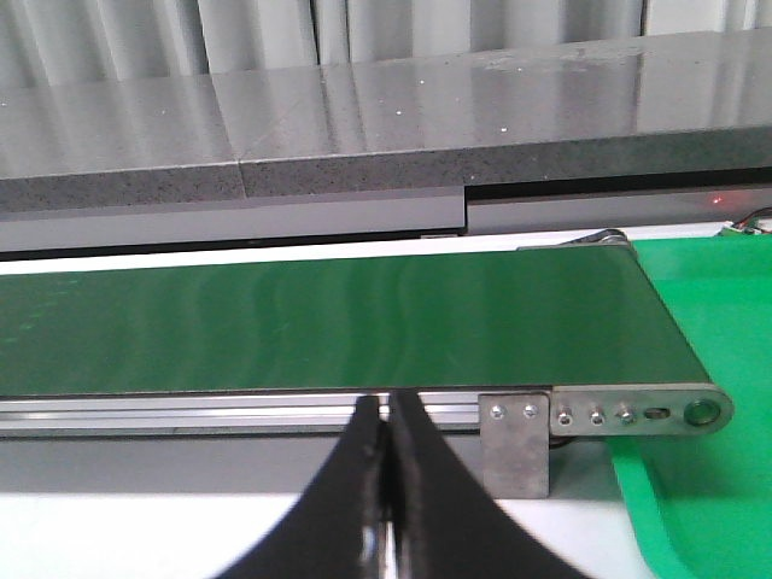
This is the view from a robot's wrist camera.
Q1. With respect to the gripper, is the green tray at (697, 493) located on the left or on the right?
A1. Right.

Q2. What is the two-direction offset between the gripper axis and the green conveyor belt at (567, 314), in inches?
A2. 4 inches right, 3 inches down.

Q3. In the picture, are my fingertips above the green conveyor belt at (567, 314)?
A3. No.

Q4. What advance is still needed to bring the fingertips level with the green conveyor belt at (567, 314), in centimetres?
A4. Roughly 21 centimetres.

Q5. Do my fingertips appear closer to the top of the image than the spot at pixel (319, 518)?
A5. Yes.

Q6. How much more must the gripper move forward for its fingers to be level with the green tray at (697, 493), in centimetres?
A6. Roughly 14 centimetres.

